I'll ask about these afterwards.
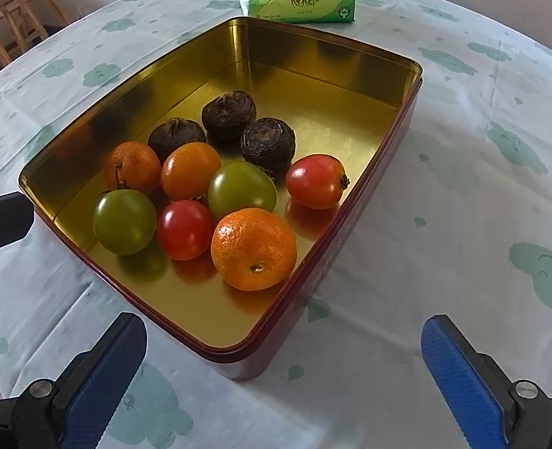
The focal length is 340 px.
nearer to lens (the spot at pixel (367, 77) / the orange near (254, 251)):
the orange near (254, 251)
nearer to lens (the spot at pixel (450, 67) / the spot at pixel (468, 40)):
the spot at pixel (450, 67)
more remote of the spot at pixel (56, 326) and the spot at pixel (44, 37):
the spot at pixel (44, 37)
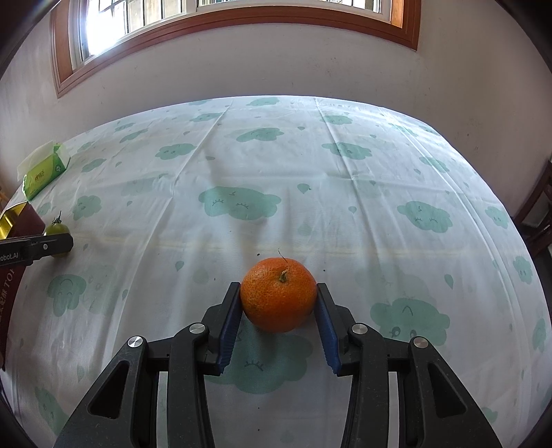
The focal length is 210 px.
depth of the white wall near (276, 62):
50.6 centimetres
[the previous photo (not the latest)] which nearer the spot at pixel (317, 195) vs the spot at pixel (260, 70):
the spot at pixel (317, 195)
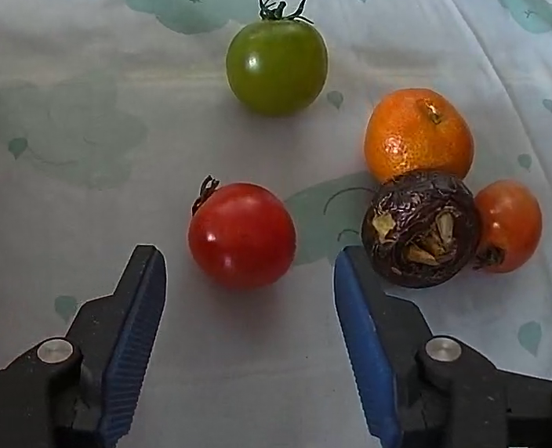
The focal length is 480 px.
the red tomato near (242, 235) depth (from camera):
13.3 centimetres
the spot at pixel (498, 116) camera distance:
20.4 centimetres
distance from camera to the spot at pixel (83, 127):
16.0 centimetres
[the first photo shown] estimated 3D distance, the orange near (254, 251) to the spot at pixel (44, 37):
150.9 centimetres
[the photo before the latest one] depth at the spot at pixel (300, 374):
9.6 centimetres
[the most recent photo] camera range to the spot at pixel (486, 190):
16.2 centimetres
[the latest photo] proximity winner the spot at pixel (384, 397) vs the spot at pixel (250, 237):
the spot at pixel (384, 397)
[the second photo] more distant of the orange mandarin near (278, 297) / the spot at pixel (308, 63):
the spot at pixel (308, 63)
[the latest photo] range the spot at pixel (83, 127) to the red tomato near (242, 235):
7.4 centimetres
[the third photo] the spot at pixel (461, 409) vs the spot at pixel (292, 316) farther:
the spot at pixel (292, 316)
